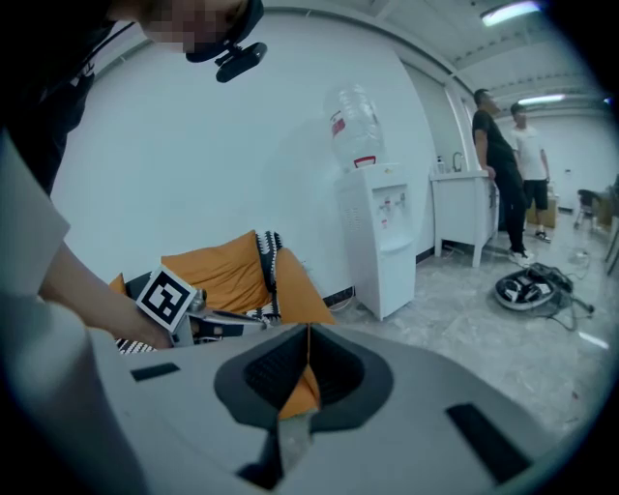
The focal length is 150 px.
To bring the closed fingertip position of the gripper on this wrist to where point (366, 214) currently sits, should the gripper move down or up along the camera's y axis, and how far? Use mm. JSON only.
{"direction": "up", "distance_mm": 210}

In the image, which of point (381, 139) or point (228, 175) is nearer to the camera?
point (381, 139)

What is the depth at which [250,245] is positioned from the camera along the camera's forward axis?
2.066 ft

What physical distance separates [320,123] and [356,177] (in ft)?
1.58

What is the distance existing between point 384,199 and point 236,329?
0.68m

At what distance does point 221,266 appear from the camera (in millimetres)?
564

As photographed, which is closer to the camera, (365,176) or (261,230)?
(365,176)

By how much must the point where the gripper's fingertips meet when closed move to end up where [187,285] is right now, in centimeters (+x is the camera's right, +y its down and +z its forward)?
(-14.5, -0.8, 3.7)

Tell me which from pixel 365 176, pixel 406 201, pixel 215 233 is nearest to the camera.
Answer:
pixel 365 176

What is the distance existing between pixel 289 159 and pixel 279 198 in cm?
23.5

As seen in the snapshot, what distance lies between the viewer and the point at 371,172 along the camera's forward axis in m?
0.55

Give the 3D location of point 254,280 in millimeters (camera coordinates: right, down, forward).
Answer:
(-246, 140, 604)

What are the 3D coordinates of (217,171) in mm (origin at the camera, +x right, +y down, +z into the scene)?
(-506, -416, 649)

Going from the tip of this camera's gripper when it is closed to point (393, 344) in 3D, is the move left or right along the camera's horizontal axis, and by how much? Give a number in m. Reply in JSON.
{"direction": "right", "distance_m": 0.052}

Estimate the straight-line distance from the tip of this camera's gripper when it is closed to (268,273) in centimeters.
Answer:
63.4

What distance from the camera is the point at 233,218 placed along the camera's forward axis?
2.394 feet

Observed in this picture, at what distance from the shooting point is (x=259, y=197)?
2.436 feet

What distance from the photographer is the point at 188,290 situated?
0.14m

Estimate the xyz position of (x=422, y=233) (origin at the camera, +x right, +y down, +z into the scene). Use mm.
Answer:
(1013, -140, 1136)

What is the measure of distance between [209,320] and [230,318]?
38 millimetres

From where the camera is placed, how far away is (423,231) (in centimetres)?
113.4

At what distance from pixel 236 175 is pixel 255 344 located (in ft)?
2.77

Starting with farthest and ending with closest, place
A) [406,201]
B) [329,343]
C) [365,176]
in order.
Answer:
[406,201]
[365,176]
[329,343]

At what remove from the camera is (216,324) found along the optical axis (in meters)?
0.16

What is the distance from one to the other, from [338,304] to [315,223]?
23.82 inches

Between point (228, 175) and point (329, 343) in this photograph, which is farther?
point (228, 175)

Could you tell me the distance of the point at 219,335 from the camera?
0.536 ft
